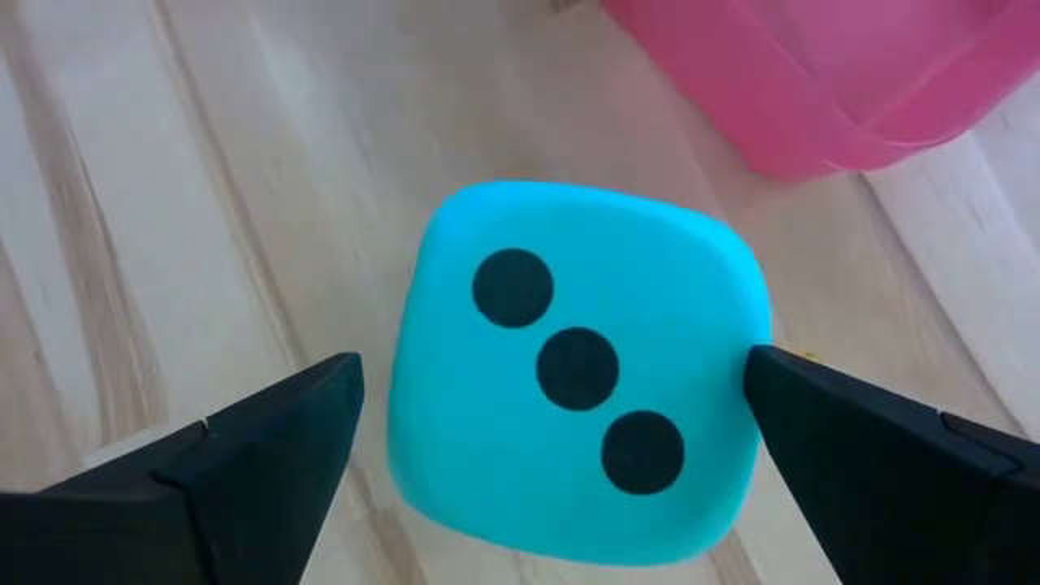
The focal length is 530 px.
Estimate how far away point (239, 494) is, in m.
0.067
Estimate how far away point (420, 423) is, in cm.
11.1
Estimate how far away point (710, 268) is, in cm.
11.1
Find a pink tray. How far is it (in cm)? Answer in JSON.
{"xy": [901, 62], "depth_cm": 18.4}
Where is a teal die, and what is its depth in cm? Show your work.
Location: (572, 431)
Endpoints: (547, 555), (615, 194)
Size in pixels = √((615 − 547)² + (555 − 194)²) = 367 px
True size ≈ 7.7 cm
Distance = focal length × true size / size in pixels = 530 × 7.7 / 367 = 11.1 cm
